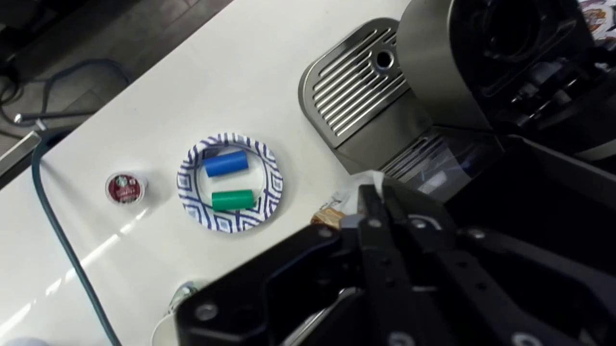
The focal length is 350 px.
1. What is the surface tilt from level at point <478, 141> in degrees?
89°
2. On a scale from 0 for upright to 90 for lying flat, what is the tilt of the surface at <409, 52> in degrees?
0°
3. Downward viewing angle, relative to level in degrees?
74°
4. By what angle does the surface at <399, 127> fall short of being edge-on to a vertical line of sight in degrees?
78°
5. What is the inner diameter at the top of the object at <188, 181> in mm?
135 mm
